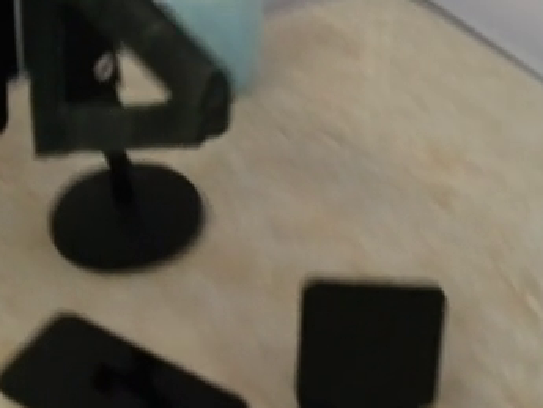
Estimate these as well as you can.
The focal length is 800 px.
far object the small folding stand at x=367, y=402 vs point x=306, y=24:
point x=306, y=24
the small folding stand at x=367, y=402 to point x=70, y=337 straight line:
20.3 centimetres
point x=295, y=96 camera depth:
72.1 centimetres
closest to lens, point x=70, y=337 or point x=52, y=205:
point x=70, y=337
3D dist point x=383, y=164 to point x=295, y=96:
12.4 centimetres
